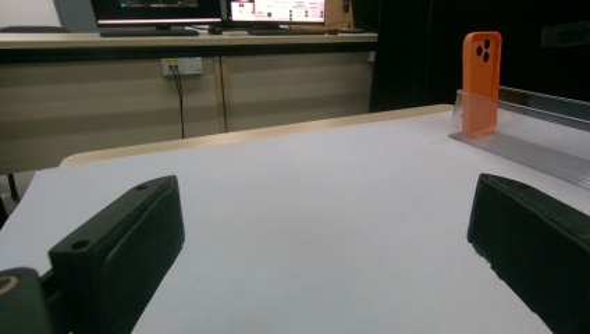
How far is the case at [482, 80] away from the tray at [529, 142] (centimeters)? Around 12.4cm.
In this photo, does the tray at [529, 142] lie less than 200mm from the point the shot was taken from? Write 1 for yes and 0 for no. 0
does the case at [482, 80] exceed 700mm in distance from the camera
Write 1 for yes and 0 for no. 0
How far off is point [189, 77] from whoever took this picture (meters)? Around 1.384m.
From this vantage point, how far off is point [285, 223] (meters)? Around 0.277m.
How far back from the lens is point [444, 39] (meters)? Around 1.333m.
